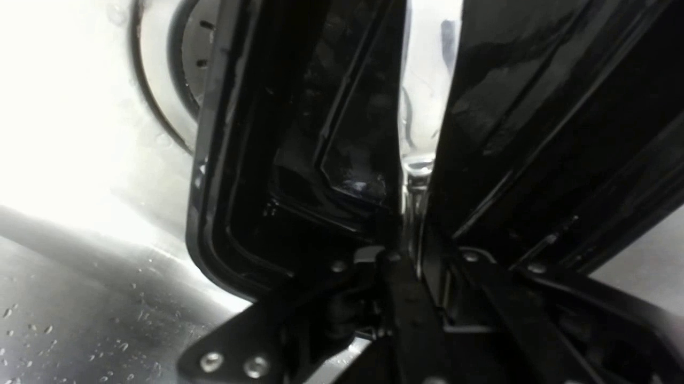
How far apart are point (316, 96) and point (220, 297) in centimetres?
14.6

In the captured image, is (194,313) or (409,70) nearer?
(409,70)

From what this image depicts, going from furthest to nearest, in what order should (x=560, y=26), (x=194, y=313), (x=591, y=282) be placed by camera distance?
(x=194, y=313) → (x=560, y=26) → (x=591, y=282)

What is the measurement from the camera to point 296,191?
19.4 cm

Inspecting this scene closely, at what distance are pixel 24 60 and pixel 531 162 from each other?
221 millimetres

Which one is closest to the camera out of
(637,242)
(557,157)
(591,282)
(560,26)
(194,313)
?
(591,282)

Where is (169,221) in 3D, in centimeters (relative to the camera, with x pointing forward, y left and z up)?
(21.8, 9.6, -1.5)

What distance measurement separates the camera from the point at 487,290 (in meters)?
0.102

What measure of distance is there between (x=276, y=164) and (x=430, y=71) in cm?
8.5

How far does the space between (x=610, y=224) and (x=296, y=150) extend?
4.99 inches

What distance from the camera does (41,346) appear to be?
18.4 cm

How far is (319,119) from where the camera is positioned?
0.553 feet

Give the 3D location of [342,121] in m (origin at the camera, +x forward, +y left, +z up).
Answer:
(0.169, 0.000, 0.031)

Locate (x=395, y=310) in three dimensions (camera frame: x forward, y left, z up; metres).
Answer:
(0.093, -0.013, -0.028)

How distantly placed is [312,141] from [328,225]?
0.051 m

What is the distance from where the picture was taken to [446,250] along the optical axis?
0.137 metres

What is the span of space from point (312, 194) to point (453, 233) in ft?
0.248

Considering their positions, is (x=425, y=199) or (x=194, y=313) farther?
(x=194, y=313)

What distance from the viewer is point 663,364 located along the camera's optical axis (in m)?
0.090

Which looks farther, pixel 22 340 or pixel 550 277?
pixel 22 340

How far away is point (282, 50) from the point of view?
0.129 metres

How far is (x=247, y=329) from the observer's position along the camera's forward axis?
0.302 feet

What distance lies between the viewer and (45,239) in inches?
8.11
